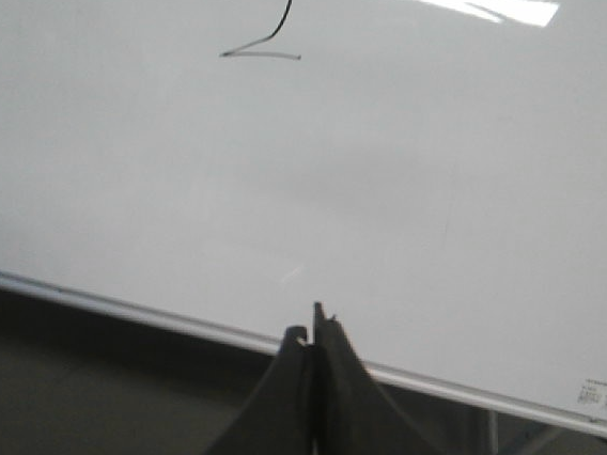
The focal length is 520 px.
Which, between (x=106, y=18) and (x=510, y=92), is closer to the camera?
(x=510, y=92)

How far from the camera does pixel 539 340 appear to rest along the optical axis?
0.47 metres

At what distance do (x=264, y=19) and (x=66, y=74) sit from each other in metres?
0.18

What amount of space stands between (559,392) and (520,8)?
1.105 feet

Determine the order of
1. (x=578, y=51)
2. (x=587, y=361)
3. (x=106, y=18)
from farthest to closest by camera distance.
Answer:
(x=587, y=361) > (x=106, y=18) > (x=578, y=51)

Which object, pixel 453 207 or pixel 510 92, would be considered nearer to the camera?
pixel 510 92

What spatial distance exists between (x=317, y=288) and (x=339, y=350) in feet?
1.29

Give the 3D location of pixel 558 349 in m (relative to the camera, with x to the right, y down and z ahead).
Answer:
(0.227, 0.109, 0.473)

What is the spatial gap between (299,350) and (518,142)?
0.37 meters

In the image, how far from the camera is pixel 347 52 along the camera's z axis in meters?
0.41

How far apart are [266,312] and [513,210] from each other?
24.1cm

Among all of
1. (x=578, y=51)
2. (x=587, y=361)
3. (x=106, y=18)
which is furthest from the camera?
(x=587, y=361)

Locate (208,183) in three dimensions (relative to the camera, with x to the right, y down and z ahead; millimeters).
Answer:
(-85, -40, 472)

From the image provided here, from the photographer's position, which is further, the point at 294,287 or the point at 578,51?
the point at 294,287

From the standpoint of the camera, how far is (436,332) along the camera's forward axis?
487 mm

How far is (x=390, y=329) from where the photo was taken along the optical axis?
1.620 ft

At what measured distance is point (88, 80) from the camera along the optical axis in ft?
1.50

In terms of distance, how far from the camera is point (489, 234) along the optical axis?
0.45m

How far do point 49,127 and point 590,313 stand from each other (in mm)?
504

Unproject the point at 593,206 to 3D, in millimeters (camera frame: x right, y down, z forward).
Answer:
(234, -17, 426)

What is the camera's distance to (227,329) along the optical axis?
0.52 m

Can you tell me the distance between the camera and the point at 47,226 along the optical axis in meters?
0.52

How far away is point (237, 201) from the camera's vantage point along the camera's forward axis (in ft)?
1.55
